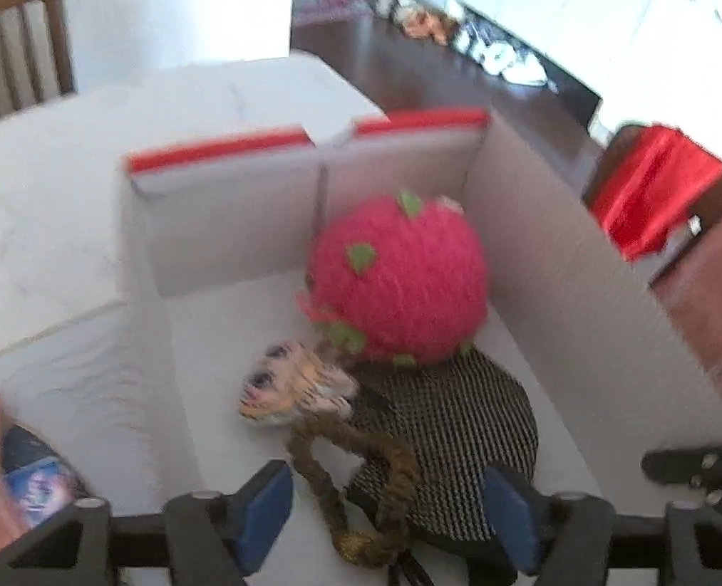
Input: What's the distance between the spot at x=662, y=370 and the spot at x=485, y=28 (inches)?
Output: 87.4 in
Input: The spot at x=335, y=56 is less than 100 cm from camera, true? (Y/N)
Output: N
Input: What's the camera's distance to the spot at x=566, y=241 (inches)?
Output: Looks like 9.6 in.
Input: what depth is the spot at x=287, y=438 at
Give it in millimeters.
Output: I'd say 248 mm.
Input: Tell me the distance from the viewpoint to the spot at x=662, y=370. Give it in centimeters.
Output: Approximately 19.8 cm.
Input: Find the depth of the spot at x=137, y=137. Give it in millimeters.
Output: Around 389 mm.
